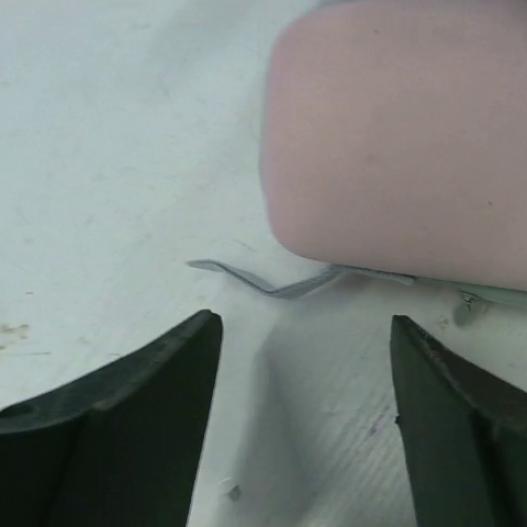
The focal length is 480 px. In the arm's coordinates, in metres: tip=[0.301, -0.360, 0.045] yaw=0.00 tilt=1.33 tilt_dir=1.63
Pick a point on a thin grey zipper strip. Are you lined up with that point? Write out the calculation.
Thin grey zipper strip: pixel (295, 289)
Spot straight below the gripper: (322, 349)
Offset right in the image: about -0.011 m
Offset up in the image: about 0.025 m
Image right, in the arm's axes = (cos(yaw), sin(yaw)) = (cos(0.00), sin(0.00)) = (1.000, 0.000)
Image up, in the arm's axes = (-sin(yaw), cos(yaw)) = (0.000, 1.000)
Move = offset right * image right + offset up * image up = -0.011 * (1.000, 0.000) + 0.025 * (0.000, 1.000) = (-0.011, 0.025) m
Goal = tip + move = (0.301, -0.360) + (-0.011, 0.025) = (0.290, -0.335) m
Distance to move = sqrt((-0.011)^2 + 0.025^2) = 0.027 m
Lined up (within 0.02 m)? 0.027 >= 0.02, so no
